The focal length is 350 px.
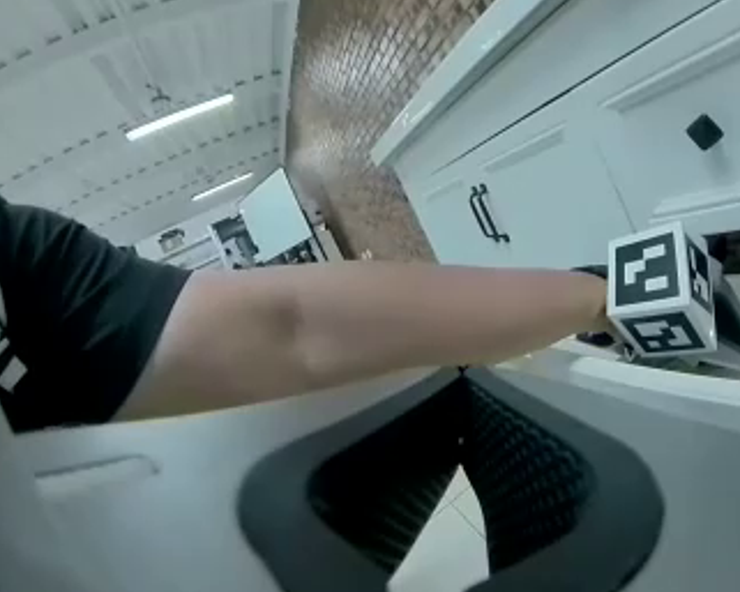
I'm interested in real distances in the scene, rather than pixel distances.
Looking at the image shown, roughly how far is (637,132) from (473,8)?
3.179 ft

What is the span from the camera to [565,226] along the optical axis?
459mm

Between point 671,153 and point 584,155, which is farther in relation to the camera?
point 584,155

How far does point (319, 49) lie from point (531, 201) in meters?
2.605

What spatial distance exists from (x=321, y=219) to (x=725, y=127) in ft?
15.021

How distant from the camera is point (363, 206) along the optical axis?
3064mm

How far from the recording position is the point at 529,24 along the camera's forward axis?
11.93 inches

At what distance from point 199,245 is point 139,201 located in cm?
103.5

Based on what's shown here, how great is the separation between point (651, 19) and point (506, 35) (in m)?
0.185

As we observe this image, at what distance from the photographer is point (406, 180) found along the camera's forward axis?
34.64 inches

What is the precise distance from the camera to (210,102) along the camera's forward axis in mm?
3525

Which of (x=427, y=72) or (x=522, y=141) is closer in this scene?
(x=522, y=141)

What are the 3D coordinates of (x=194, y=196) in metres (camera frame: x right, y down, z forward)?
(-2.646, -1.331, 5.002)

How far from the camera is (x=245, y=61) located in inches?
122.06

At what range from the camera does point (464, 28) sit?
37.28 inches

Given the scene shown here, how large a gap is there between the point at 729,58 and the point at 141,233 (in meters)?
6.309

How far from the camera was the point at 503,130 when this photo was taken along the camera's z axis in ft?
1.548

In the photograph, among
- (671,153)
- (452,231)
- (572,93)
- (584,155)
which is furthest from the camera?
(452,231)

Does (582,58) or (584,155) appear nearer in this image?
(582,58)

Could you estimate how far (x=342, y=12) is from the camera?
1698 millimetres

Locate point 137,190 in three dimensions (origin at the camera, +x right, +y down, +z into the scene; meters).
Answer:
(-3.156, -1.209, 4.313)

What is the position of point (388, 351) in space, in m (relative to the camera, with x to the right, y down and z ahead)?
(0.012, 0.039, 0.255)

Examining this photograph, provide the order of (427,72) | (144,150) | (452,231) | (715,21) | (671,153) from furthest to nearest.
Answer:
1. (144,150)
2. (427,72)
3. (452,231)
4. (671,153)
5. (715,21)
